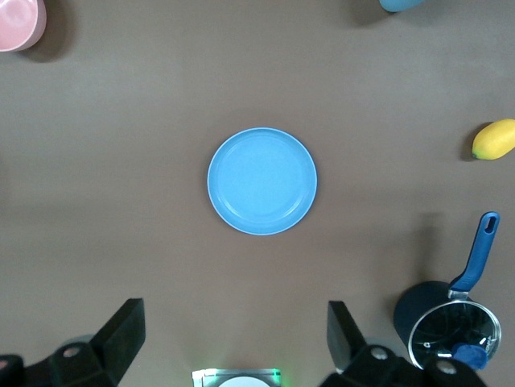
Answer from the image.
The blue plate width? Round it. Around 0.20 m.
What's the camera's distance to the pink dish? Round it. Around 0.51 m.
